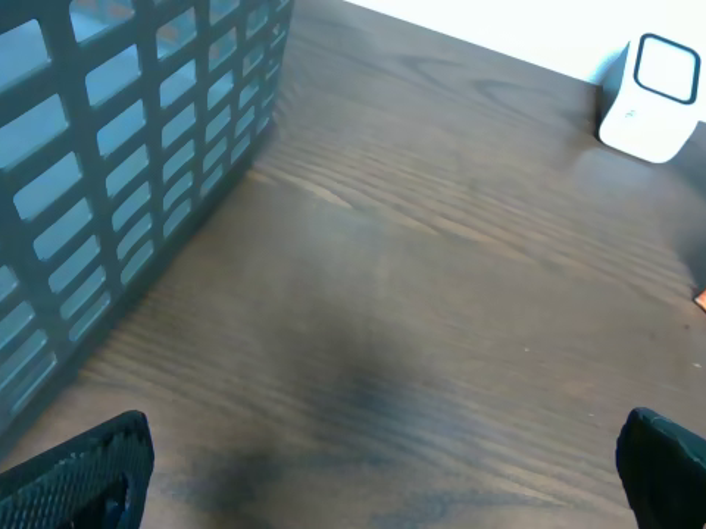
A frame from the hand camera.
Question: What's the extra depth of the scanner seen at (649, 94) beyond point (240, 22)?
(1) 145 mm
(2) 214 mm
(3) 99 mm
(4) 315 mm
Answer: 2

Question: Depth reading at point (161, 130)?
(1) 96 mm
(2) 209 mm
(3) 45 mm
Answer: 2

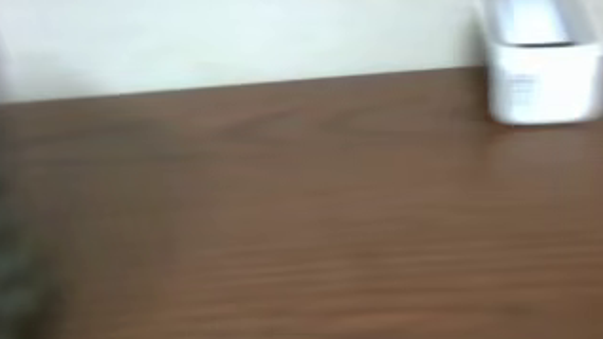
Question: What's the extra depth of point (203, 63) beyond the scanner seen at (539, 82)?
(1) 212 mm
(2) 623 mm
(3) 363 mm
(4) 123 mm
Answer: 4

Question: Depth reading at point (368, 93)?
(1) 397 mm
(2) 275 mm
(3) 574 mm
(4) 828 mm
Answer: 3

